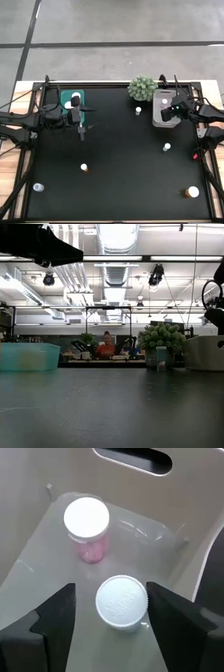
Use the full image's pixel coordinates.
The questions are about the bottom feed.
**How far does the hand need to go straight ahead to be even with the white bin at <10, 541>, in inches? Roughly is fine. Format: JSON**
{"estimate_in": 2}

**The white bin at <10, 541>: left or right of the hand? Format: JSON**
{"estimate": "left"}

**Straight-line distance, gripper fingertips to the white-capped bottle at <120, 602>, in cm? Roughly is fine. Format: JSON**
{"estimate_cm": 1}

